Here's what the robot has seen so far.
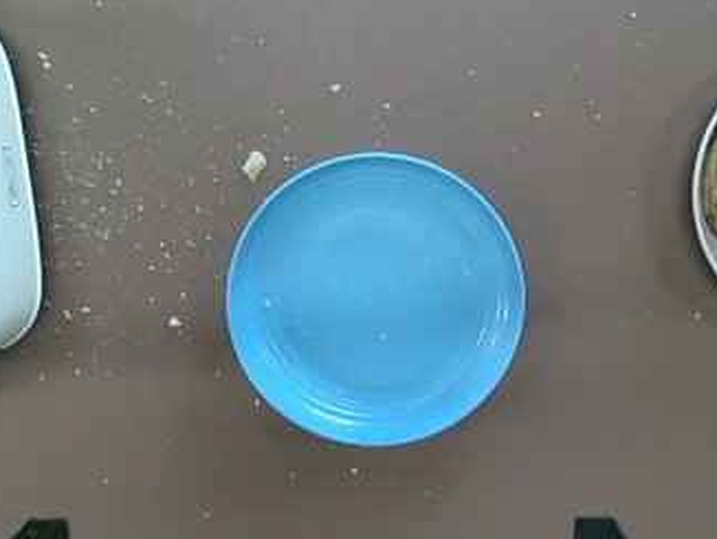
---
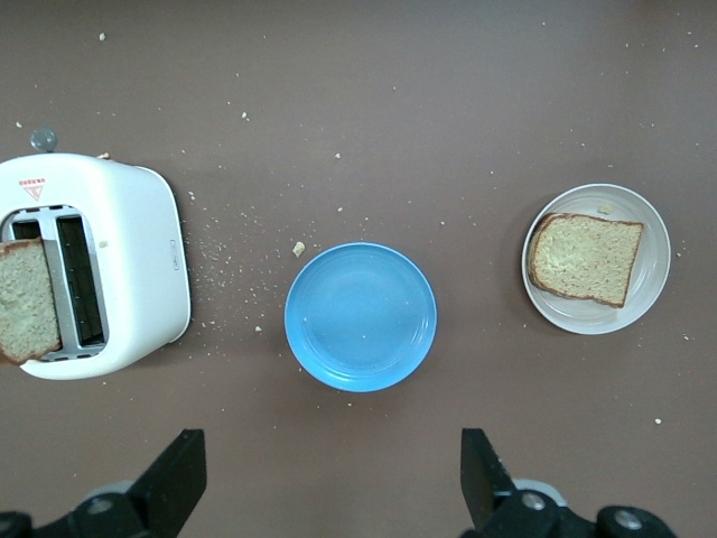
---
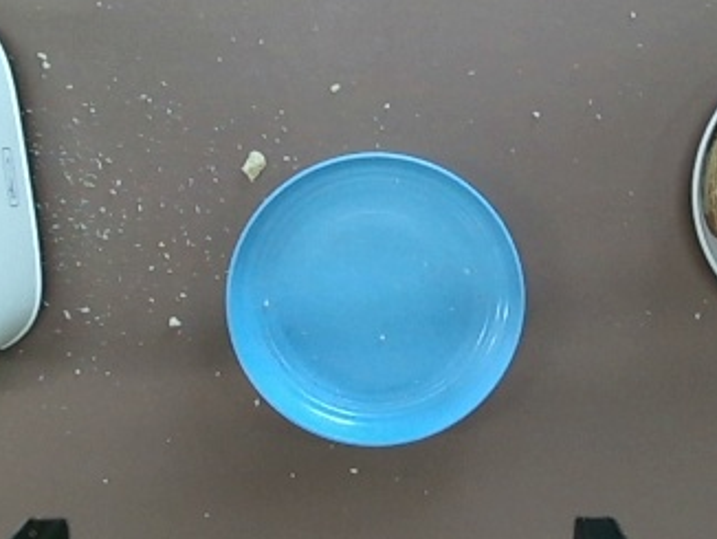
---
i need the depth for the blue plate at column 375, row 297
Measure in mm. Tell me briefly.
585 millimeters, roughly.

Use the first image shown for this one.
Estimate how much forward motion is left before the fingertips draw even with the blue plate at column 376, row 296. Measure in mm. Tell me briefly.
419 millimeters or so.

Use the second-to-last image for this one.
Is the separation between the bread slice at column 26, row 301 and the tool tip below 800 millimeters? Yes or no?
yes

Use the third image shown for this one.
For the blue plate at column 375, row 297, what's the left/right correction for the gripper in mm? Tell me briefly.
Looks like 7 millimeters right.

